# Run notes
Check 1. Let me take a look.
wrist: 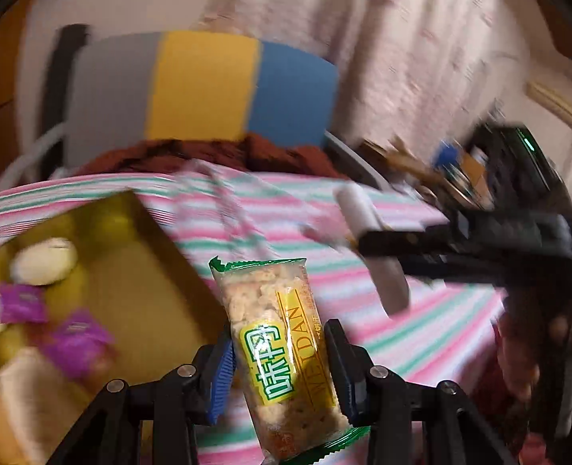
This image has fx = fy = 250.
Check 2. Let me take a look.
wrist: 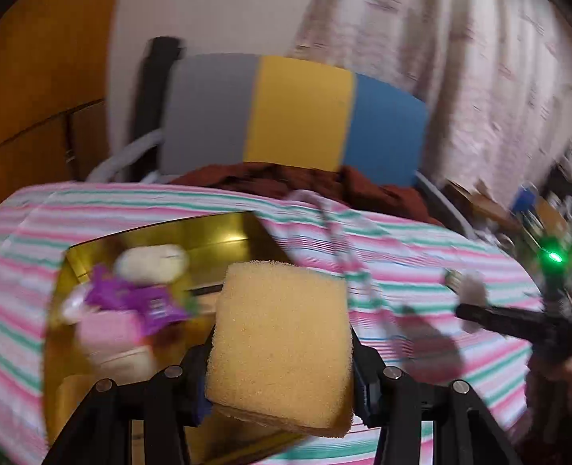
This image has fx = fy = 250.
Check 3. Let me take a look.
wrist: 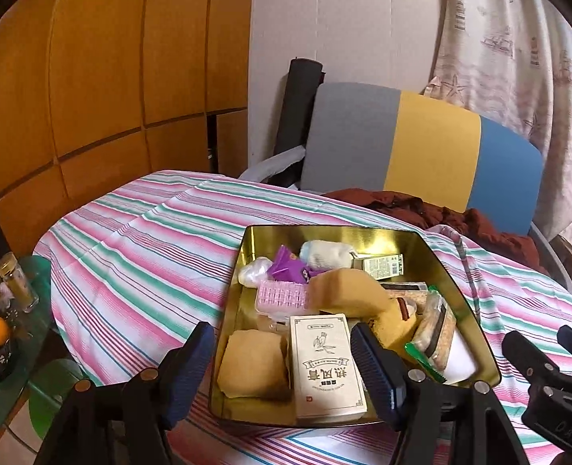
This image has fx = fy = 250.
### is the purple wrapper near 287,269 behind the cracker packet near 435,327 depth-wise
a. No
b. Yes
b.

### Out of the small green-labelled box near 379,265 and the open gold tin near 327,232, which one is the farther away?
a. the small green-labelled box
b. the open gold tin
b.

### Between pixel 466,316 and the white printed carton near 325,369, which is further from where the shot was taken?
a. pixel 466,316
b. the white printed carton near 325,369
a.

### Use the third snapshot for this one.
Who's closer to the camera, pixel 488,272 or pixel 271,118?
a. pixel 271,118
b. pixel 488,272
b.

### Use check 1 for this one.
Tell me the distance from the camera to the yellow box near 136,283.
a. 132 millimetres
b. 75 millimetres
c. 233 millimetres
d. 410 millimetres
c.

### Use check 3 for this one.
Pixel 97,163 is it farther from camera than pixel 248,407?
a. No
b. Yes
b.

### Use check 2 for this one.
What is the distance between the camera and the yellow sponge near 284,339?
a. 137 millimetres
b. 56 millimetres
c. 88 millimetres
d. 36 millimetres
c.

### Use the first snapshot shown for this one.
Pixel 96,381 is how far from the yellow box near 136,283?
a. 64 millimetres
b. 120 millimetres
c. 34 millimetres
b.

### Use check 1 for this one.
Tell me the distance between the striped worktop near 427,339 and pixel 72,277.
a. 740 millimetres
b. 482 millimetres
b.

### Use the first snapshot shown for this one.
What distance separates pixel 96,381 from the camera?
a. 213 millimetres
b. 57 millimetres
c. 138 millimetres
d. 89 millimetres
c.

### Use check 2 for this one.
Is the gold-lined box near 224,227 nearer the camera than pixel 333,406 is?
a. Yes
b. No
b.

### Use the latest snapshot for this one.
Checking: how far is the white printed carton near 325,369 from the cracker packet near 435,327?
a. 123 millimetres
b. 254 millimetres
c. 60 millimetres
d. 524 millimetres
a.

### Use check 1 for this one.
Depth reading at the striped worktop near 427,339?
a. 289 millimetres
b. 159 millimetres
a.

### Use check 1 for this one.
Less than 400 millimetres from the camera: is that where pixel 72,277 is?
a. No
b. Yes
b.

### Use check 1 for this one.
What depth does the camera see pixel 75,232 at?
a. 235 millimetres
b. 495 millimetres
a.

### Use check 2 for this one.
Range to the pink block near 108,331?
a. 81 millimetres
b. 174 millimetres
b.

